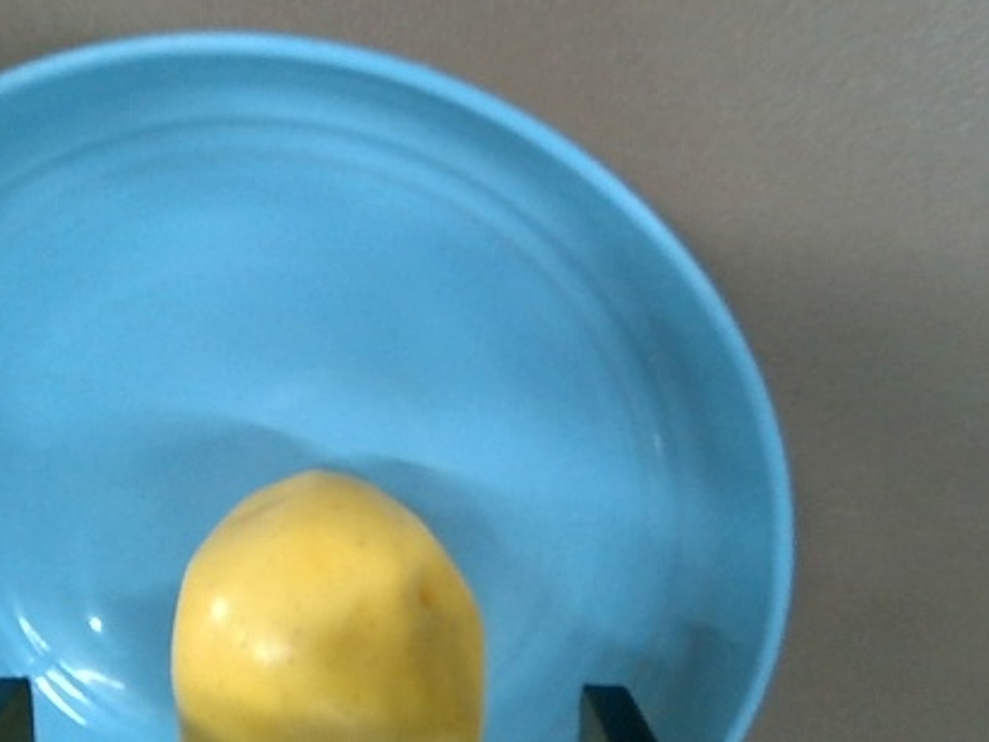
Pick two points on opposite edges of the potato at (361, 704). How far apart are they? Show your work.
Real span ≈ 5.0 cm
Edge pixels: (176, 704), (483, 704)
Span in the image = 483 - 176 = 307 px
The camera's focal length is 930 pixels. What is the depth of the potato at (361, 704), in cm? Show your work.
Distance from the camera = focal length · real span / span in the image = 930 · 5.0 / 307 = 15.1 cm
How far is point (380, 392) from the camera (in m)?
0.174
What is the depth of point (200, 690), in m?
0.146
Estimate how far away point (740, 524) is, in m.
0.167
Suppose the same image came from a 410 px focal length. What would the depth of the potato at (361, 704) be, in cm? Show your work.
Distance from the camera = focal length · real span / span in the image = 410 · 5.0 / 307 = 6.7 cm
